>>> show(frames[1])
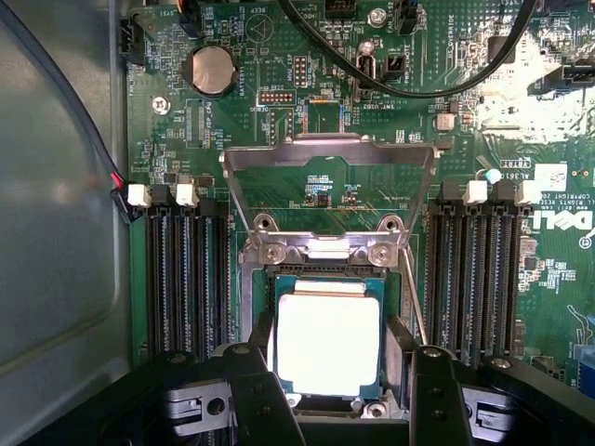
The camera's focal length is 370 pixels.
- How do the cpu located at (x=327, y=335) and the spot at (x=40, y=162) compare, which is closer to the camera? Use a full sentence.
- In the depth comparison of the cpu located at (x=327, y=335) and the spot at (x=40, y=162), the closer one is the spot at (x=40, y=162).
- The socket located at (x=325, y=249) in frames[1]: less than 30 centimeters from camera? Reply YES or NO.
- YES
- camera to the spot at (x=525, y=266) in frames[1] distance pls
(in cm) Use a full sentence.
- Looking through the camera, the spot at (x=525, y=266) in frames[1] is about 15.8 centimeters away.
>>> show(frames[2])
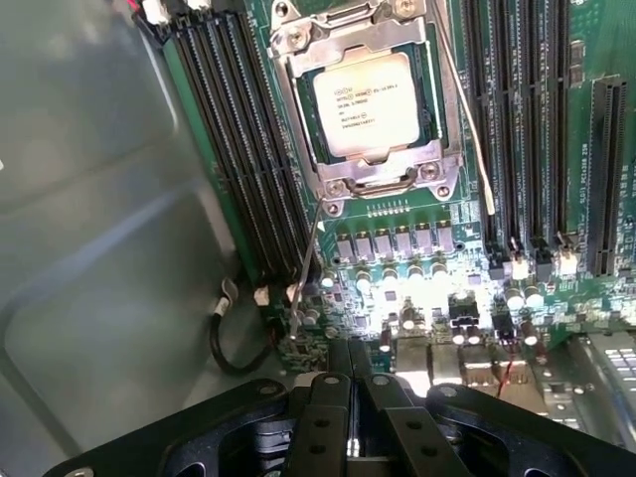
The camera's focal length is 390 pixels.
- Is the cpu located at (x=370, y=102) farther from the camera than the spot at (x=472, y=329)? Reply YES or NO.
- NO
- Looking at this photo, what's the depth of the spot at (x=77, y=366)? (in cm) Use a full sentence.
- The image puts the spot at (x=77, y=366) at a depth of 12.9 centimeters.
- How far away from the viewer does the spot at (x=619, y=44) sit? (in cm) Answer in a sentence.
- The distance between the camera and the spot at (x=619, y=44) comes out to 15.1 centimeters.
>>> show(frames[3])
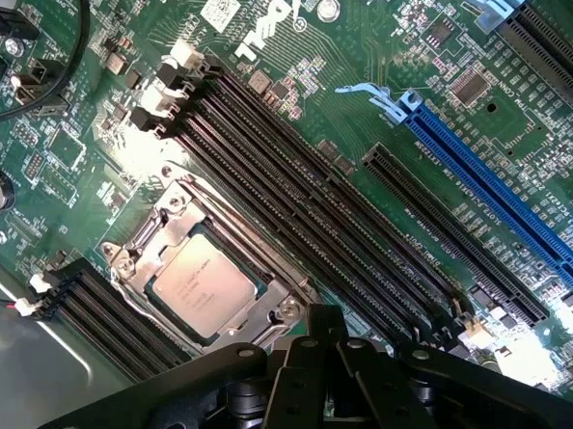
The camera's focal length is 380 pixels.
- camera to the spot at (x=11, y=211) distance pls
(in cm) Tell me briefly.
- The spot at (x=11, y=211) is at a depth of 20.3 centimeters.
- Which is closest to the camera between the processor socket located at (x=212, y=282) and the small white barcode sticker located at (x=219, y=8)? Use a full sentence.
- Checking the processor socket located at (x=212, y=282) against the small white barcode sticker located at (x=219, y=8), the one with less depth is the small white barcode sticker.
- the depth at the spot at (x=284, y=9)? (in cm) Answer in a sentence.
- The distance between the camera and the spot at (x=284, y=9) comes out to 13.9 centimeters.
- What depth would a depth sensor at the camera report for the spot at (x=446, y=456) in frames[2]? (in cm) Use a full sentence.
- Looking through the camera, the spot at (x=446, y=456) in frames[2] is about 7.2 centimeters away.
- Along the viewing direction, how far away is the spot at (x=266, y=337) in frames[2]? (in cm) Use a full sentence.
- The spot at (x=266, y=337) in frames[2] lies at roughly 25.5 centimeters from the camera.
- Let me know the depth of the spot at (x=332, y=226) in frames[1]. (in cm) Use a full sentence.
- In camera coordinates, the spot at (x=332, y=226) in frames[1] has a depth of 16.3 centimeters.
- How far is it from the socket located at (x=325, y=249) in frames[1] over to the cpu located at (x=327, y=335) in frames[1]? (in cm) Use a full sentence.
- The actual distance between the socket located at (x=325, y=249) in frames[1] and the cpu located at (x=327, y=335) in frames[1] is close to 3.6 centimeters.
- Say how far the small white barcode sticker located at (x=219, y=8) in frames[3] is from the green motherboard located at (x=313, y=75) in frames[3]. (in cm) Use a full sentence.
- From the small white barcode sticker located at (x=219, y=8) in frames[3] to the green motherboard located at (x=313, y=75) in frames[3] it is 4.5 centimeters.
